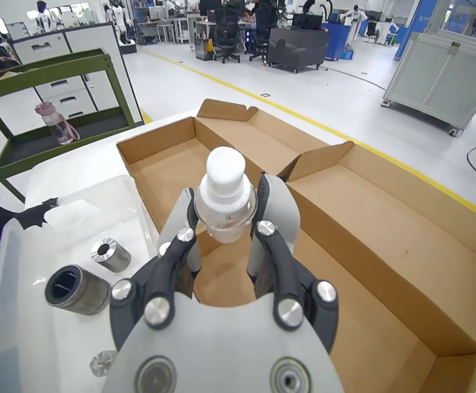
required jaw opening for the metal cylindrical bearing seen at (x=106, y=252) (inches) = 1.5
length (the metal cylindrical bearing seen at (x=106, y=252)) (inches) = 2.4
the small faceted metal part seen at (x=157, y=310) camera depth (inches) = 2.2
